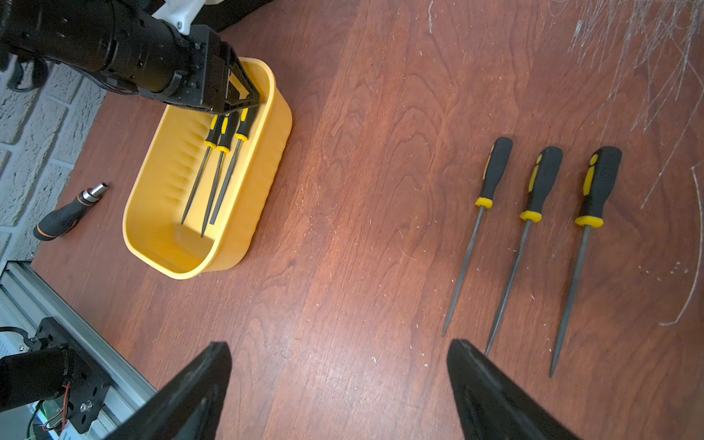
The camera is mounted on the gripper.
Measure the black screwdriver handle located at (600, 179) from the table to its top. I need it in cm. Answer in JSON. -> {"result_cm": 1.8}
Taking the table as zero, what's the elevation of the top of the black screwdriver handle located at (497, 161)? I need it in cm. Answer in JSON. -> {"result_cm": 1.6}
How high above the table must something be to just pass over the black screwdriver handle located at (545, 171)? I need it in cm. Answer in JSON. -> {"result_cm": 1.7}
